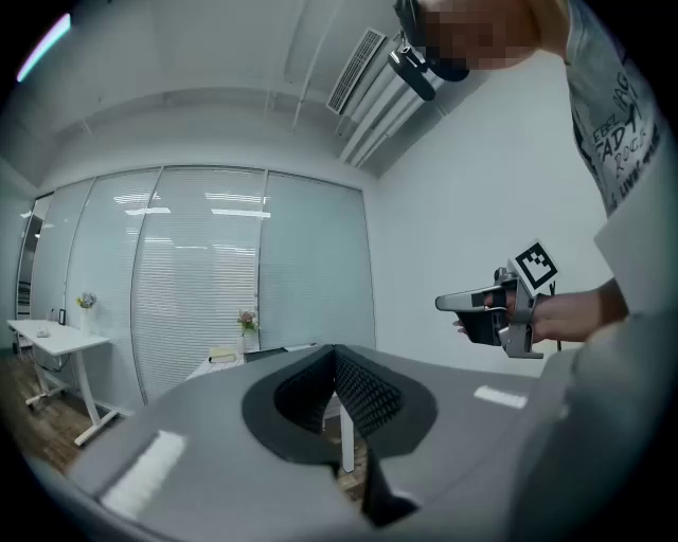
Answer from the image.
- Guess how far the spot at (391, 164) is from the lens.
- 187cm
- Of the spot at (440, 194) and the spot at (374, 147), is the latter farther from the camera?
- Yes
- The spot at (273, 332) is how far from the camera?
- 118cm
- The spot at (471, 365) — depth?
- 86cm
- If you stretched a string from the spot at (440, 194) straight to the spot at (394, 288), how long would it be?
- 104cm
